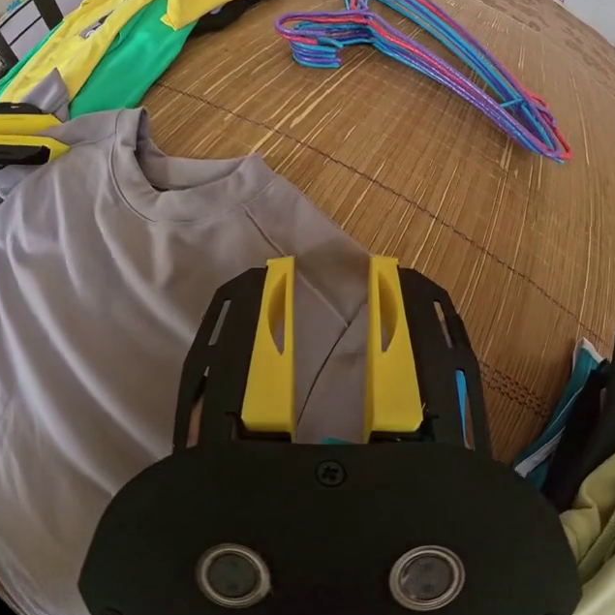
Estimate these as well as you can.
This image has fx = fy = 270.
### Could you check if the spot at pixel (365, 495) is closer to the camera than 3 cm?
No

### Could you check if the spot at pixel (464, 65) is closer to the camera than 10 cm?
No

### Could you check if the spot at pixel (493, 225) is closer to the camera than 40 cm?
Yes

### Could you check if the spot at pixel (331, 226) is closer to the camera than 10 cm?
No

### Could you check if the spot at pixel (476, 168) is closer to the camera than 10 cm?
No

### Could you check if the spot at pixel (415, 94) is closer to the camera than 10 cm?
No

### Camera-to-spot at pixel (453, 228) range? (in centimeters) Number only.
22.2

### In three-dimensional space, how far apart are the spot at pixel (331, 226) and the spot at pixel (365, 495)? (in centimeters) Number only.
19.3

